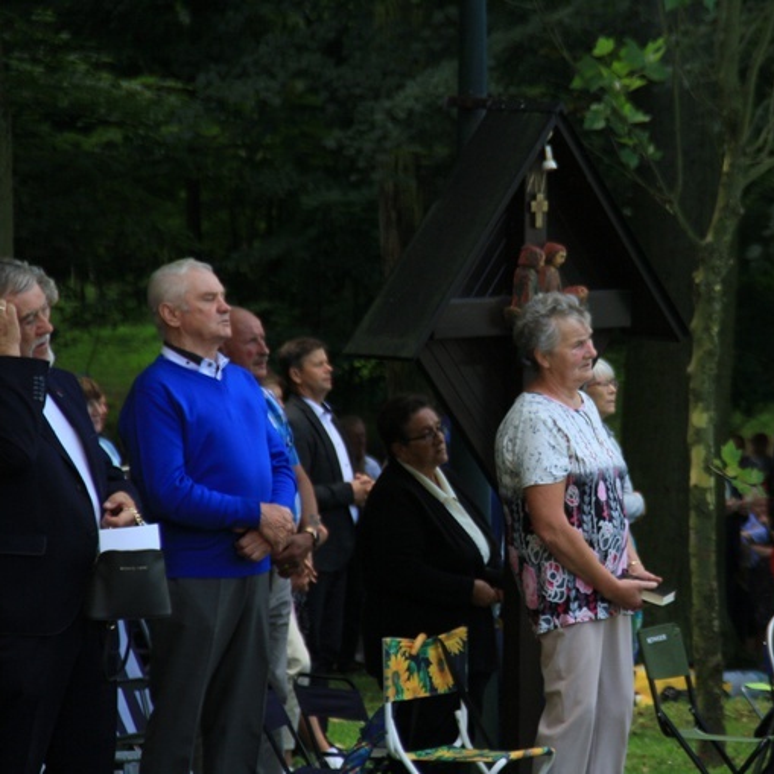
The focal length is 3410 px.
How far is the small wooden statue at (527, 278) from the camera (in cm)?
1272.7
